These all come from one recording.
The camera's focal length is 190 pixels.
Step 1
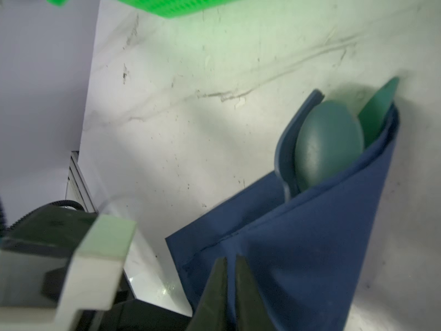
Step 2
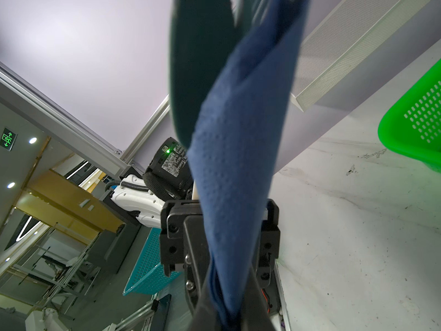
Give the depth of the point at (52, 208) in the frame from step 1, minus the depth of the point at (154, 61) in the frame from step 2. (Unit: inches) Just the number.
-16.6
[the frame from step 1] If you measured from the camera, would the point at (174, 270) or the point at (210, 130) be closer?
point at (210, 130)
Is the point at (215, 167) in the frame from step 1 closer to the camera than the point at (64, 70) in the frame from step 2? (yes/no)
Yes
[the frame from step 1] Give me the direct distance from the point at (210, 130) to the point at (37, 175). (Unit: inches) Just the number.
21.4
